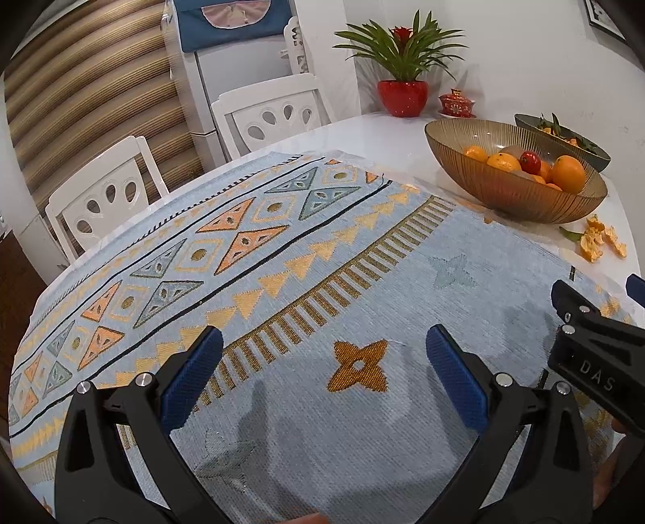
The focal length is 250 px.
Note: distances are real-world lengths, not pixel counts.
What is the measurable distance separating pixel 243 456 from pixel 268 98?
29.83 inches

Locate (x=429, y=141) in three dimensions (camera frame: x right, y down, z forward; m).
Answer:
(0.124, -0.136, 0.248)

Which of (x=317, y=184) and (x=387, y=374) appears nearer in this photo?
(x=387, y=374)

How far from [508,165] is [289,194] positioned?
0.287 meters

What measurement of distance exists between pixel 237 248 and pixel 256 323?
3.75 inches

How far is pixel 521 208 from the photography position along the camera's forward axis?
0.179 m

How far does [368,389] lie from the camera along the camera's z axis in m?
0.124

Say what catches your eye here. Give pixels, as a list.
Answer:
- ribbed amber glass bowl (520, 204)

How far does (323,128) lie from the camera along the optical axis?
608 mm

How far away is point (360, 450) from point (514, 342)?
115 millimetres

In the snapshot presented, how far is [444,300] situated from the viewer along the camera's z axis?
0.514ft

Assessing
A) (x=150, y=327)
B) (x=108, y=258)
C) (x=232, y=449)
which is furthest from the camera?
(x=108, y=258)

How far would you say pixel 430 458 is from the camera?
0.086 metres

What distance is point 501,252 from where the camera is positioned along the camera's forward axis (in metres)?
0.174

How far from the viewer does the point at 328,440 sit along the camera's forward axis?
0.105 m

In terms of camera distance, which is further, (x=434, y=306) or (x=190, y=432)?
(x=434, y=306)

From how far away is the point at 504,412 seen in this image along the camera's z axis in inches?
1.81

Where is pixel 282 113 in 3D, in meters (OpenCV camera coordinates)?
(-0.116, -0.424, 0.636)
